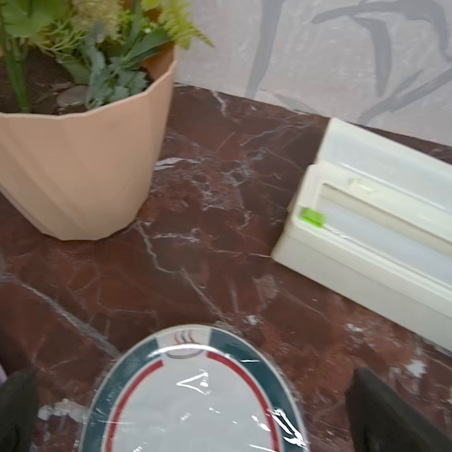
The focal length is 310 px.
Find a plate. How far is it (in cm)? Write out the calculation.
Pixel: (197, 421)
Endpoints: (91, 407), (296, 407)
Size in the image = 296 - 91 = 205 px
True size ≈ 17.6 cm
Distance = focal length × true size / size in the image = 310 × 17.6 / 205 = 26.6 cm
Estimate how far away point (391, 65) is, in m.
0.482
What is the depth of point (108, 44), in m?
0.256
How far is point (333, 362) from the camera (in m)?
0.314
